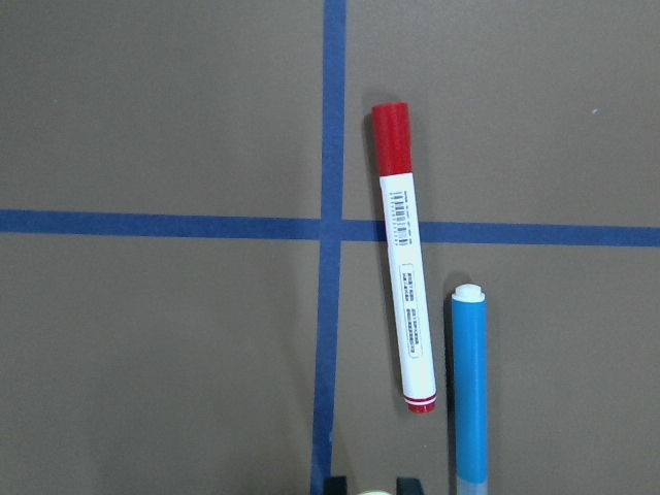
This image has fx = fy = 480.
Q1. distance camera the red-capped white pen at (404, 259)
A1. ~21.2 centimeters

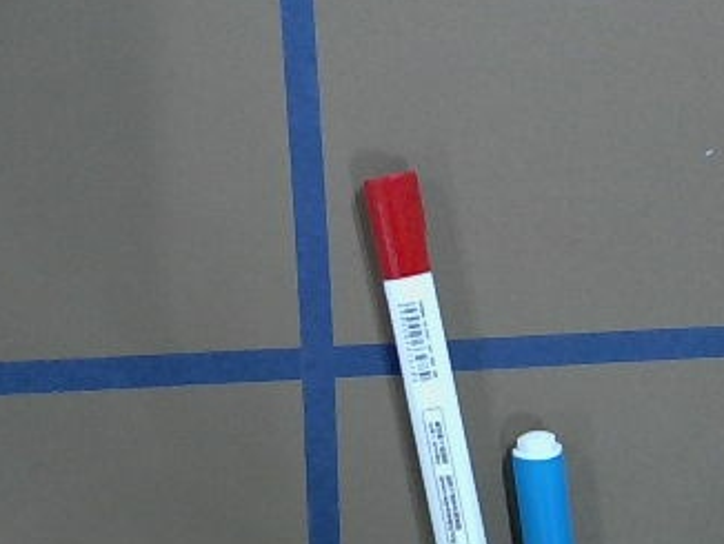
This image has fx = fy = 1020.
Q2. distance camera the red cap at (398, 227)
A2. ~30.1 centimeters

